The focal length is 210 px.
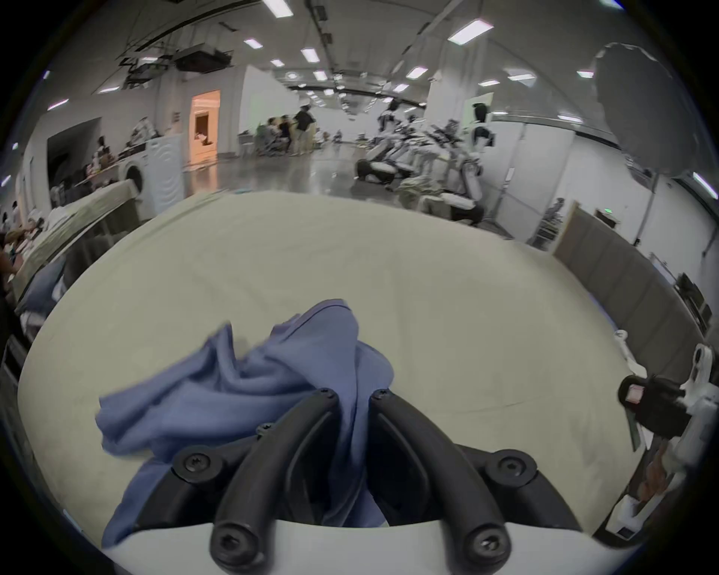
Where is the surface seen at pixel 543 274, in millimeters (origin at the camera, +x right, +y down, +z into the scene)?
(754, -57, 663)

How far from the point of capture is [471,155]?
1808 millimetres

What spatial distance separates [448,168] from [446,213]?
11.710 ft

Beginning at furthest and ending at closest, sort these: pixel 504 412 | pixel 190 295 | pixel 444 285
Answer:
pixel 444 285 → pixel 190 295 → pixel 504 412

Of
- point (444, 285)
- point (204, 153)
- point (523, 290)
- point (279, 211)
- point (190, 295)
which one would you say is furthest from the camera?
point (204, 153)

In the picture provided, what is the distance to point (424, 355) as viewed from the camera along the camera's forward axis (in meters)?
0.292

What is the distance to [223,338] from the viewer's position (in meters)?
0.189

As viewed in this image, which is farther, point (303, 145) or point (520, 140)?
point (303, 145)

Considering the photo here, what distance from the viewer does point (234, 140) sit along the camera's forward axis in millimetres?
4812

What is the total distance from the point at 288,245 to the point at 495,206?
3.702 metres

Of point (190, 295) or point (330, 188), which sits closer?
point (190, 295)

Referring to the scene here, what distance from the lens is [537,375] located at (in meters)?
0.281

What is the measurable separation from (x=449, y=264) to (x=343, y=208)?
428 mm

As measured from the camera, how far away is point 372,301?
36.7 centimetres

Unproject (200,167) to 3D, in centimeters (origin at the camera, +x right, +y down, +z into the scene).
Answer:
(-421.5, -321.6, 398.1)

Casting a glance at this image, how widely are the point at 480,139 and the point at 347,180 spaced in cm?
241.4

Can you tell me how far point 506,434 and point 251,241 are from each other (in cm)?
61.5

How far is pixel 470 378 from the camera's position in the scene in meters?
0.269

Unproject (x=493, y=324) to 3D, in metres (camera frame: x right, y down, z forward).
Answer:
(0.269, 0.073, 0.370)

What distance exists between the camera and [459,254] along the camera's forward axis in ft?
1.966

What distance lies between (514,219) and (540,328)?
3007 millimetres

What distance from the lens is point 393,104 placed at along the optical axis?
106.37 inches

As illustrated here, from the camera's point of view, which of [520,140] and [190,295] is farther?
[520,140]
